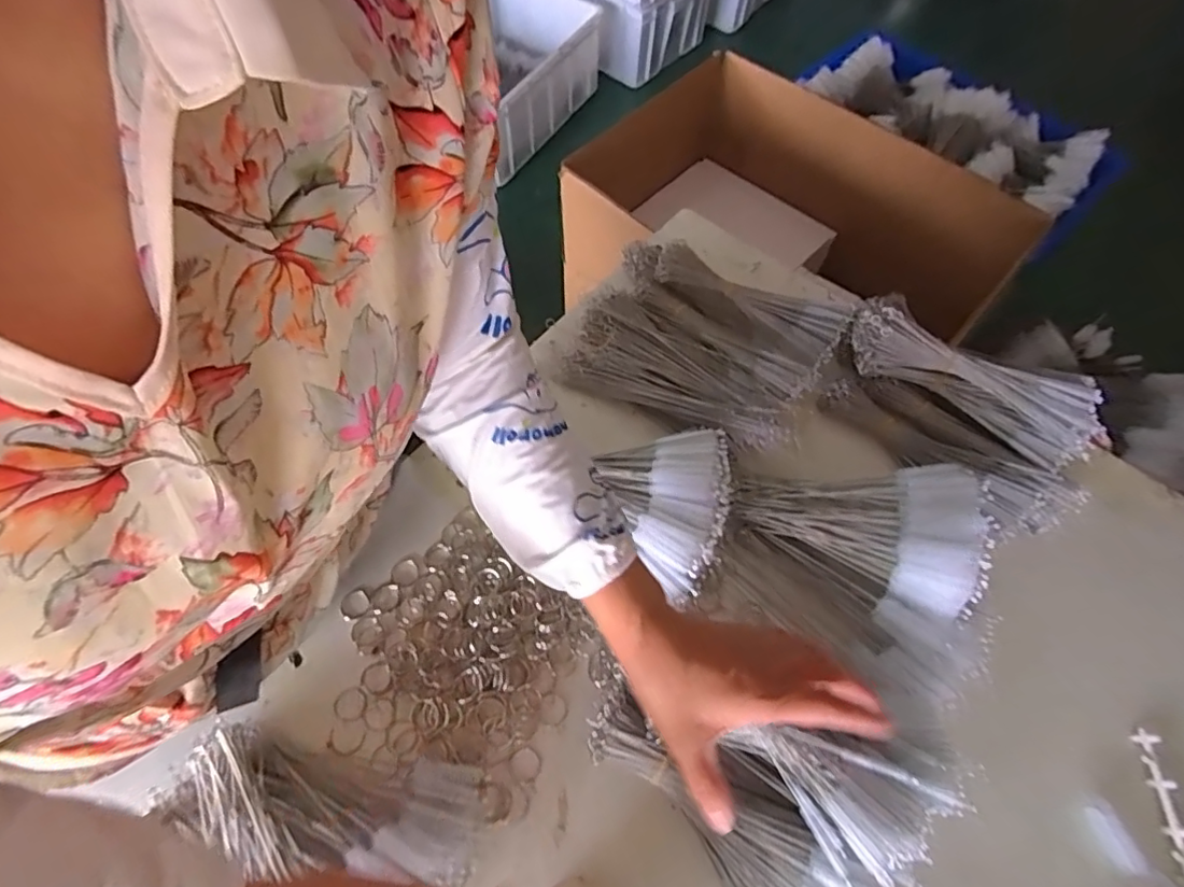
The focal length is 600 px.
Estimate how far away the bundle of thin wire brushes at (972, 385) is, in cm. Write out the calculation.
Endpoints: (849, 336), (1107, 439)
True size ≈ 26.3 cm
Apparent size = √((1107 − 849)² + (439 − 336)²) = 278 px
Distance = focal length × true size ÷ apparent size = 600 × 26.3 ÷ 278 = 56.8 cm
